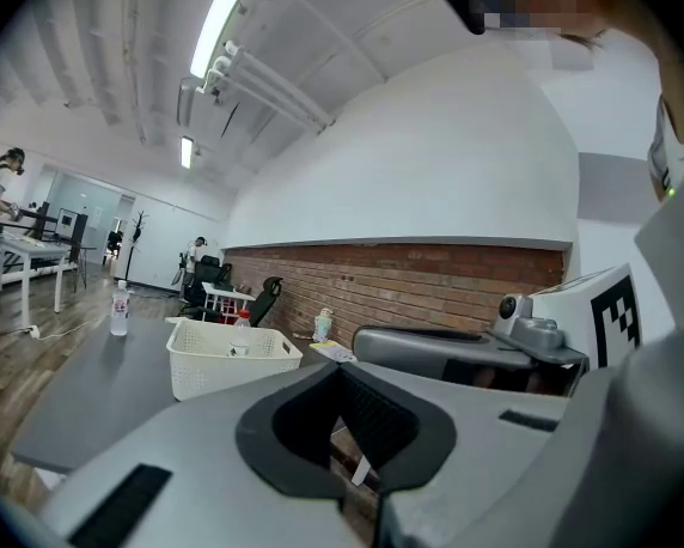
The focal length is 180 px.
d(the spot at column 258, row 137, the spot at column 492, row 300) (metres):
3.50
deeper object, the spot at column 455, row 359 vs the spot at column 492, row 300:
spot at column 492, row 300
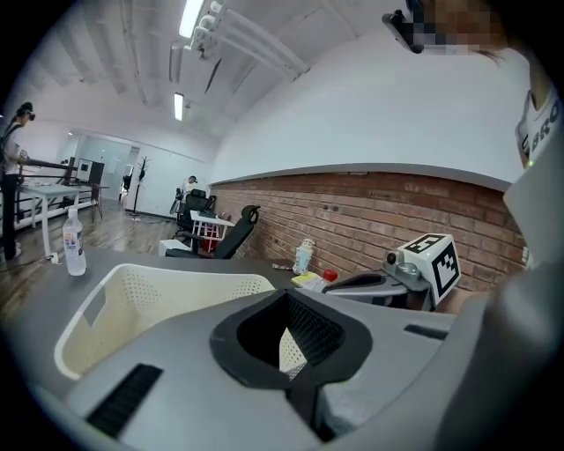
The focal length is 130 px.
d(the spot at column 231, row 106, the spot at column 398, row 292) (metres):
3.73
deeper object, the spot at column 395, row 224 vs the spot at column 356, row 188:
spot at column 356, row 188
